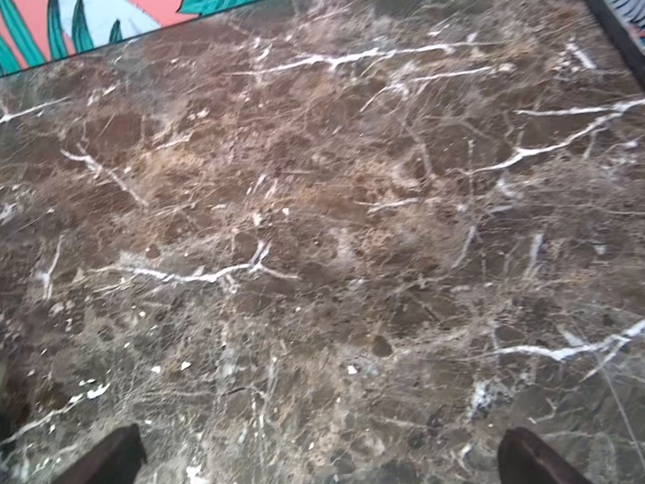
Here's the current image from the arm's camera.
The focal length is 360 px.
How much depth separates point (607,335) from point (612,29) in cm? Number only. 11
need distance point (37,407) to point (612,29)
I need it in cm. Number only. 67
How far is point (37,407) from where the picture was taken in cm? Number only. 33
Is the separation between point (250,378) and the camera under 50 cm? yep
